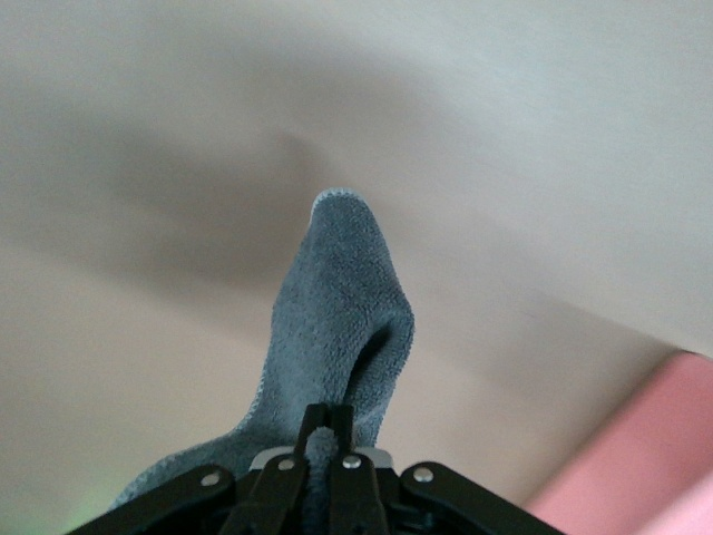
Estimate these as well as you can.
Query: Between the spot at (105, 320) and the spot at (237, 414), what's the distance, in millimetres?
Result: 156
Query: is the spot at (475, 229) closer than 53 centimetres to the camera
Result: Yes
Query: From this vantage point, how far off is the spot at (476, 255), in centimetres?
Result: 34.5
